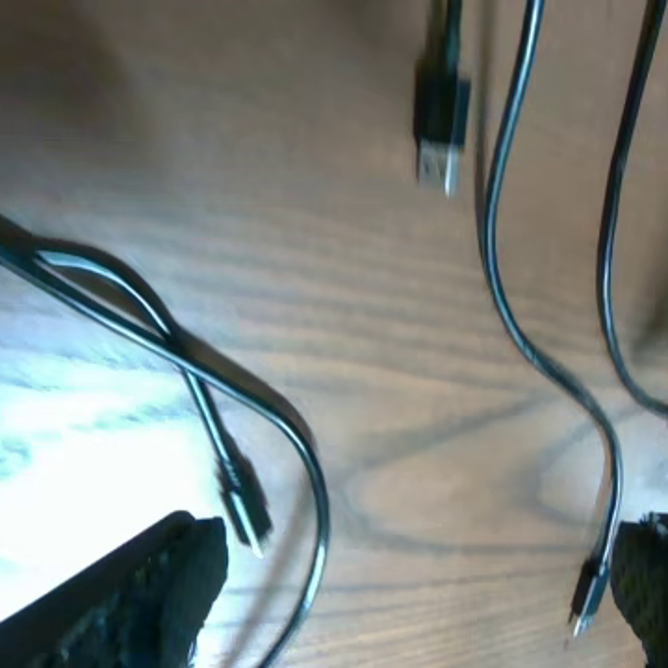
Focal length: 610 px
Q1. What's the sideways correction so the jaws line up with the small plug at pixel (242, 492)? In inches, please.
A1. left 2.2 in

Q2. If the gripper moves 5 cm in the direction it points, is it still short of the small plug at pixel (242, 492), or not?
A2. yes

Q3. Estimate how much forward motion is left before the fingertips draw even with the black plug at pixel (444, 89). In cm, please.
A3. roughly 12.1 cm

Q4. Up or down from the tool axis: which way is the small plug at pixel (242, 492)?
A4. down

